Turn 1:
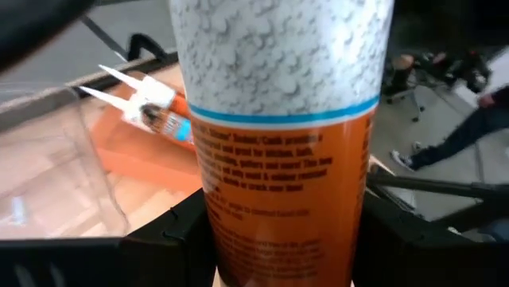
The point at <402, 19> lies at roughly 10.6 centimetres from the camera.
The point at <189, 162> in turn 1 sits 49.7 centimetres from the camera.
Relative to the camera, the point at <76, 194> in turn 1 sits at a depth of 38.2 centimetres.
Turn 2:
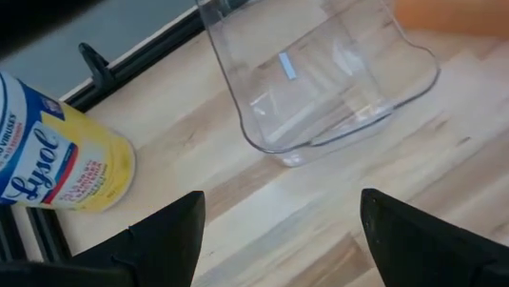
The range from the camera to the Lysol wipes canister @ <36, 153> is 24.7 centimetres.
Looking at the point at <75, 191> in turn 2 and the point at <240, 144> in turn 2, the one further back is the point at <240, 144> in turn 2.
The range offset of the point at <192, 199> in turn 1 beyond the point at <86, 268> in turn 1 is 4.8 centimetres.
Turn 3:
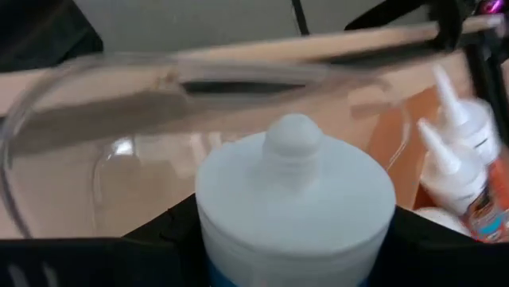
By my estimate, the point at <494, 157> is 24.4 centimetres from the camera.
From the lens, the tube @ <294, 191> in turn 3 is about 6.5 centimetres away.
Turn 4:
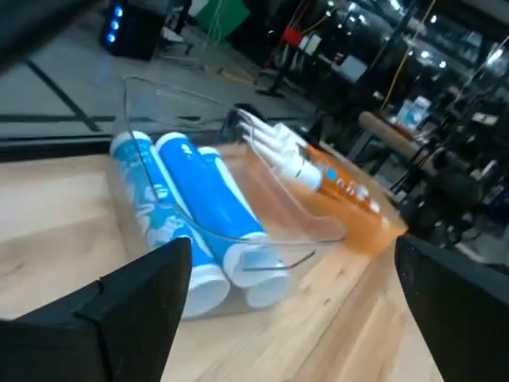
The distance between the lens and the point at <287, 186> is 47.4 centimetres.
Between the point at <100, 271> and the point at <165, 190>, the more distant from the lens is the point at <165, 190>.
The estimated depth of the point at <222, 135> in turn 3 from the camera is 20.7 centimetres.
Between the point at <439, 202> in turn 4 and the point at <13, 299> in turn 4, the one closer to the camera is the point at <13, 299> in turn 4.
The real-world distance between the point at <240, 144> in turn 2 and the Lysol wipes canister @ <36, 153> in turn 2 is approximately 20.3 centimetres.
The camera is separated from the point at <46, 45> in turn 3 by 15.4 centimetres.
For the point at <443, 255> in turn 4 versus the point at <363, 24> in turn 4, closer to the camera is the point at <443, 255> in turn 4.
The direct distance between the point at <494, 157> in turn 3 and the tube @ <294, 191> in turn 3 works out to 28.3 centimetres.
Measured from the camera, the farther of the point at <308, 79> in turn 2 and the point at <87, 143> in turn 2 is the point at <308, 79> in turn 2.
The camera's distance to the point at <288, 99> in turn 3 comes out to 24.7 centimetres.
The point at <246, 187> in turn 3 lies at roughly 6.7 centimetres from the camera.
